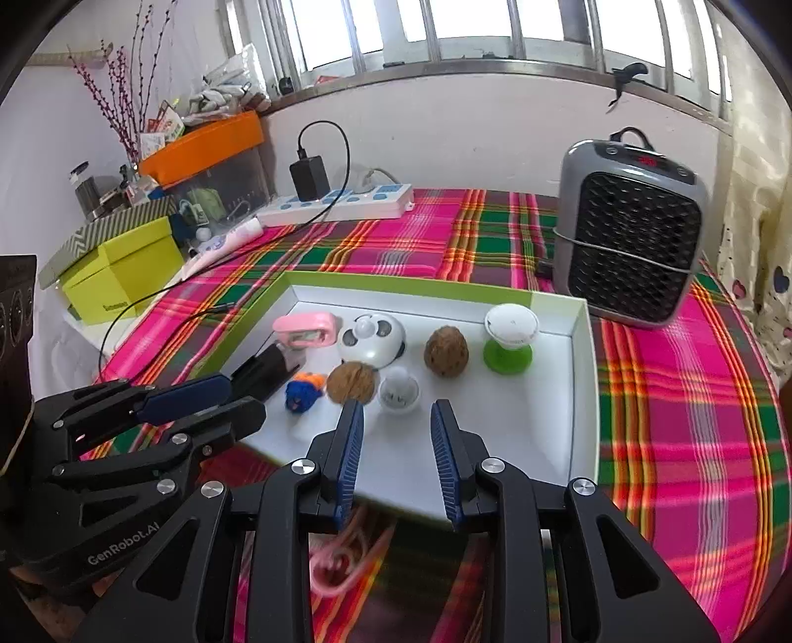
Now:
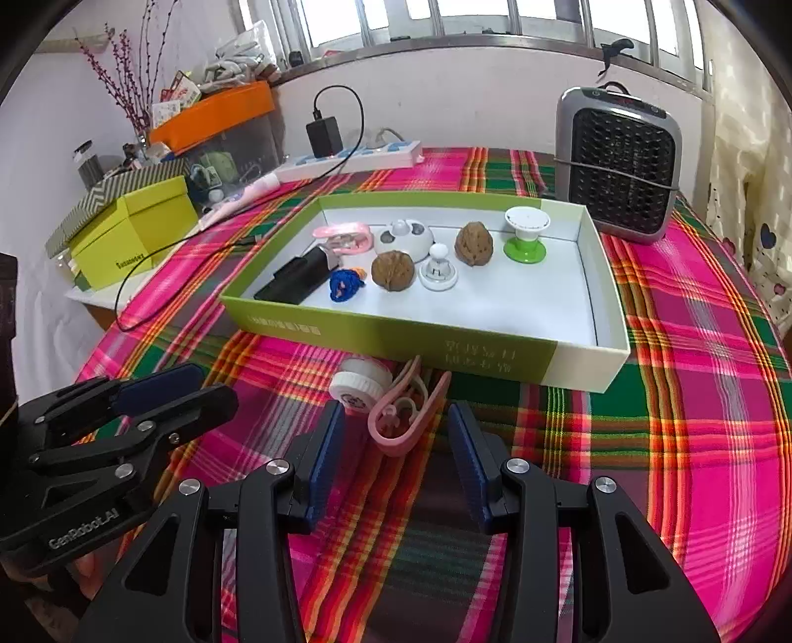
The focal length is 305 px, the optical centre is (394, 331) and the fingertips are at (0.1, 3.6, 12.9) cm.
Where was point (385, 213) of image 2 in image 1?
[355, 297]
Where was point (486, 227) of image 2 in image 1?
[464, 329]
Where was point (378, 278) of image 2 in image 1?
[333, 397]
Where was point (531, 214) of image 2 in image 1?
[517, 319]
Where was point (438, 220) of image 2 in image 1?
[414, 308]
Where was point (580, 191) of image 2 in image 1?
[582, 274]
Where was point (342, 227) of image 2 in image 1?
[304, 318]
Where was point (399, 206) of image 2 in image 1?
[371, 289]
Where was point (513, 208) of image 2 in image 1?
[496, 309]
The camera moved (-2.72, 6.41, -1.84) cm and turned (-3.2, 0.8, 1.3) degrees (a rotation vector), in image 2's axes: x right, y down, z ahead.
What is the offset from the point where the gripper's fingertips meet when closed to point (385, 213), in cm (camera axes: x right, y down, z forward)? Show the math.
In image 1: (355, 297)
Lens distortion: too large to triangulate
Depth ≈ 25.6 cm
Right of the camera ≈ -0.8 cm
Down from the camera ≈ -10.5 cm
From the fingertips = (right, down, depth) - fingertips = (-0.8, -10.5, 25.6) - (0.1, 3.6, 12.9) = (-0.9, -14.1, 12.7) cm
Between the fingers? no
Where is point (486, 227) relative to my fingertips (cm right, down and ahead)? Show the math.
In image 1: (464, 329)
Lens distortion: too large to triangulate
Depth ≈ 23.3 cm
Right of the camera ≈ 7.6 cm
Down from the camera ≈ -8.6 cm
From the fingertips = (right, down, depth) - fingertips = (7.6, -8.6, 23.3) - (0.1, 3.6, 12.9) = (7.5, -12.2, 10.4) cm
Between the fingers? no
